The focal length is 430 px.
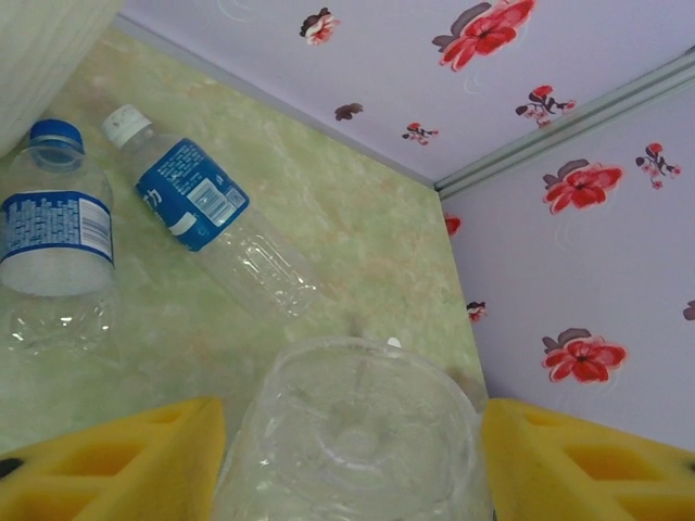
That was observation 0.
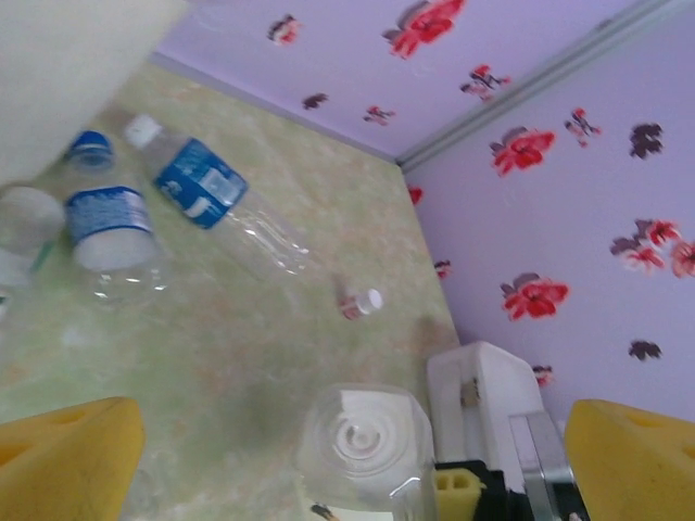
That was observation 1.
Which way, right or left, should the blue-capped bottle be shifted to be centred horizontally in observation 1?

right

